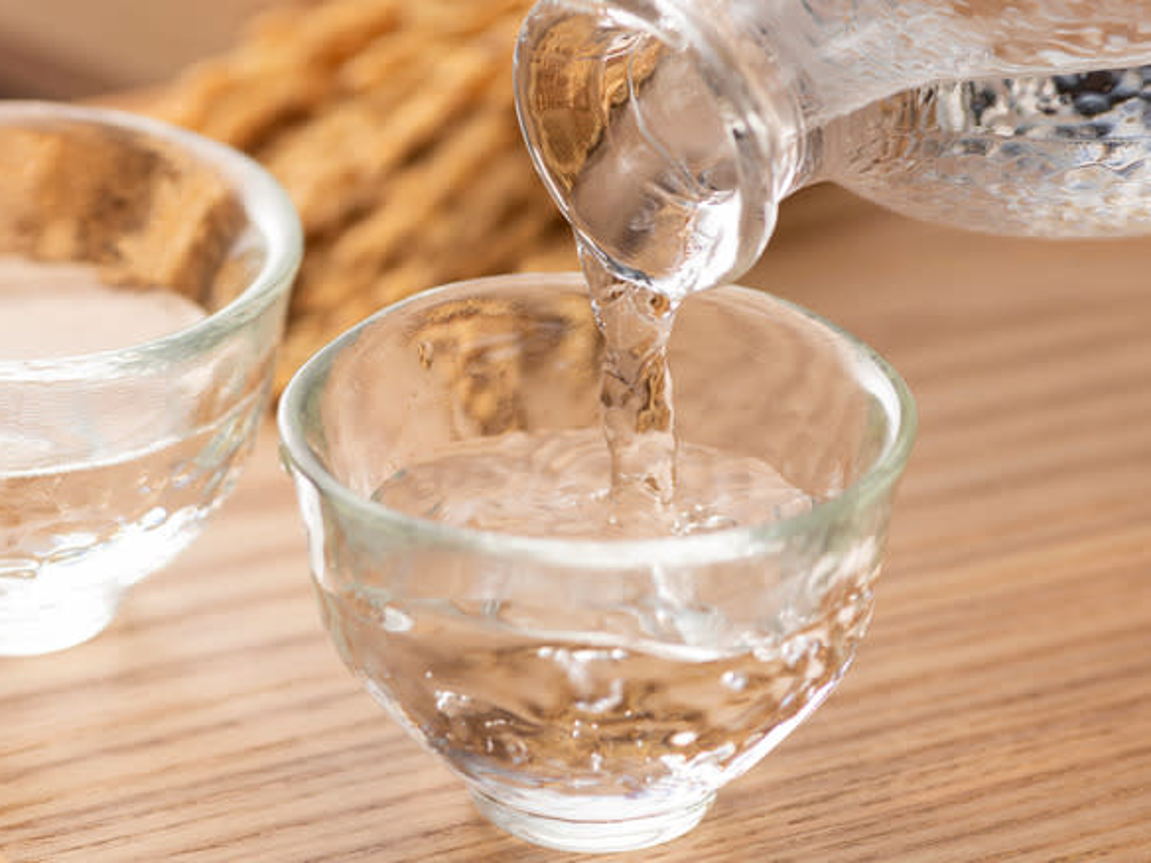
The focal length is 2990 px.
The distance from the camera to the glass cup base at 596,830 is 0.330 m.
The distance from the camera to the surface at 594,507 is 0.349 m.
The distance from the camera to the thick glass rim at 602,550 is 0.295 m.
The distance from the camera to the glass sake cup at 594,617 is 0.299 m.
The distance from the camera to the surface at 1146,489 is 0.404 m.
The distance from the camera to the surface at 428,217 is 0.450 m.
